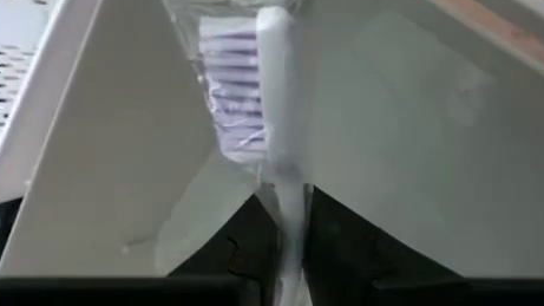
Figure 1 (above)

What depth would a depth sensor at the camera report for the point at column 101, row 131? about 12.8 cm
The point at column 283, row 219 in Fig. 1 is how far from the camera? about 8.8 cm
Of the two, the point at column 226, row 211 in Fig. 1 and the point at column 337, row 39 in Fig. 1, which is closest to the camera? the point at column 337, row 39 in Fig. 1
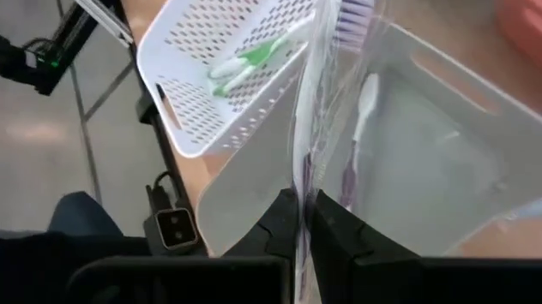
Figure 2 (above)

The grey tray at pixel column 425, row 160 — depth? about 21.4 cm
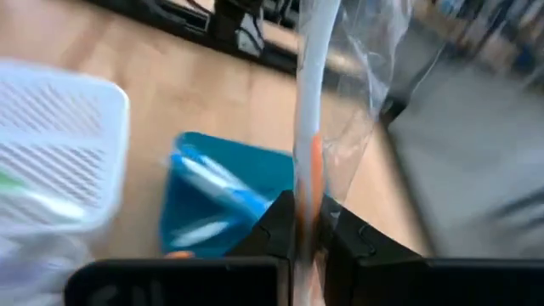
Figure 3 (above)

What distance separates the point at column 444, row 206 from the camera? about 210.0 cm
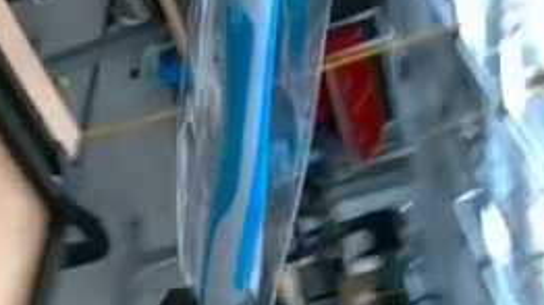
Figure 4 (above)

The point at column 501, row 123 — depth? about 498.0 cm
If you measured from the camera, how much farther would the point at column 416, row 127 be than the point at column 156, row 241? about 128.5 cm
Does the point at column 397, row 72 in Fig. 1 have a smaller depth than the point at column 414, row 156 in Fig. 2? yes
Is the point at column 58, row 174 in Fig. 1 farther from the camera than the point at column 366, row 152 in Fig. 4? no
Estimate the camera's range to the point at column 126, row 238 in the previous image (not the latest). about 27.1 cm
